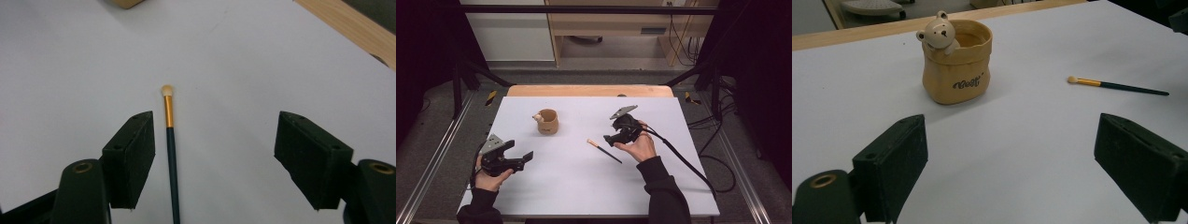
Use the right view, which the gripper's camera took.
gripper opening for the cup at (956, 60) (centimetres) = 7.1
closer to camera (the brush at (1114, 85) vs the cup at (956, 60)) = cup
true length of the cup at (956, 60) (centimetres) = 10.0
